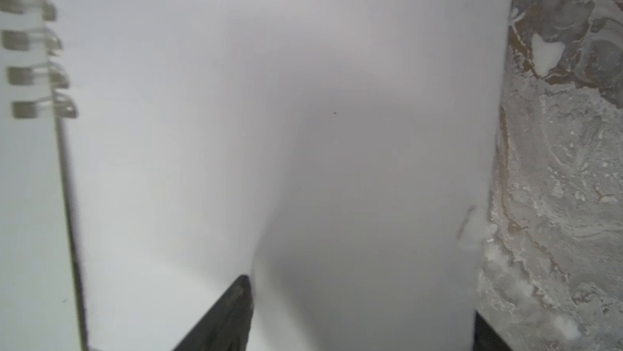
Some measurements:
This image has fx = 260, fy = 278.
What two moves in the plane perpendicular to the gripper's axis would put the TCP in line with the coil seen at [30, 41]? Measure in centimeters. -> 10.0 centimeters left and 7.7 centimeters up
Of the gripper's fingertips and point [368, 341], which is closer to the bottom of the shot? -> point [368, 341]
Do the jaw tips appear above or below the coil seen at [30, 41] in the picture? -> below
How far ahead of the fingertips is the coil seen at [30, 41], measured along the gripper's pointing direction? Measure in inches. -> 0.9 inches
